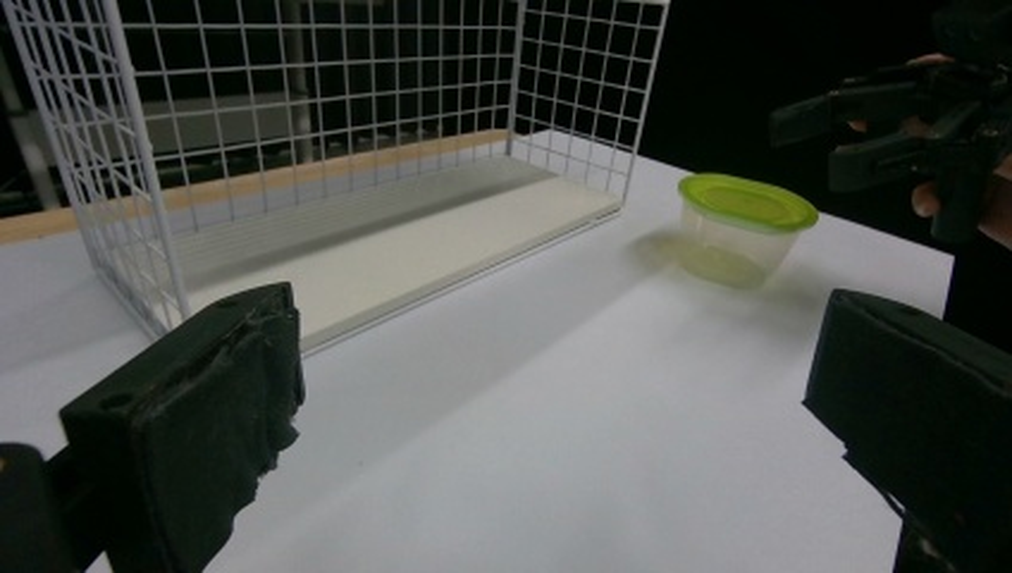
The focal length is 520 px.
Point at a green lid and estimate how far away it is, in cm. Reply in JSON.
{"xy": [745, 204], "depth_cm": 40.1}
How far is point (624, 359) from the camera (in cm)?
30.9
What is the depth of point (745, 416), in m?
0.28
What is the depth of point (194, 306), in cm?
28.1
